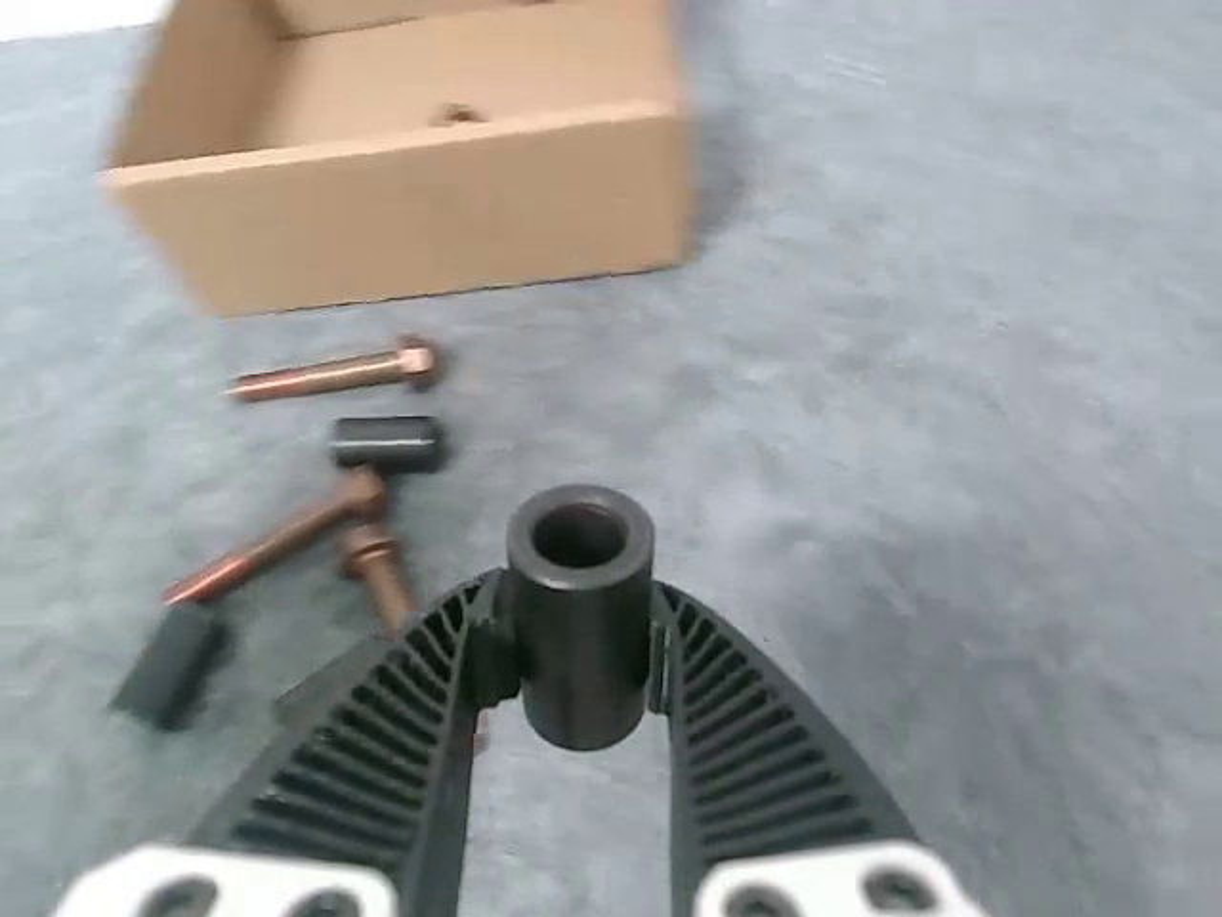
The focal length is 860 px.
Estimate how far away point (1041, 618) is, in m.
0.24
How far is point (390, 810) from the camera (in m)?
0.09
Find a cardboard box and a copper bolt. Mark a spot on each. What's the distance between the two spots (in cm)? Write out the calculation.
Cardboard box: pixel (319, 151), depth ≈ 27.3 cm
Copper bolt: pixel (358, 497), depth ≈ 26.9 cm
Offset in the image plane ≈ 11.0 cm
Depth offset = 27.3 - 26.9 = 0.4 cm
Total distance = √(offset in the image plane² + depth offset²) = √(11.0² + 0.4²) = 11.0 cm
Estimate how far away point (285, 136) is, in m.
0.39
